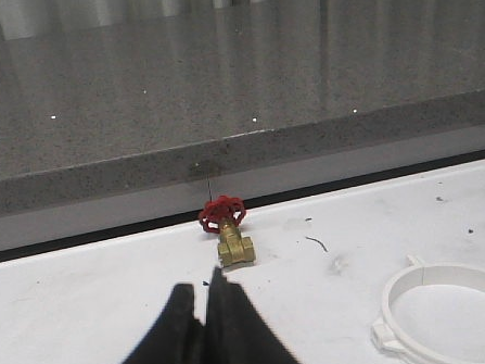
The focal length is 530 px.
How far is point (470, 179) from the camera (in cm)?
61.7
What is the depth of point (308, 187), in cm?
64.1
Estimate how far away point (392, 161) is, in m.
0.636
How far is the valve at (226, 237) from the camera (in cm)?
56.2
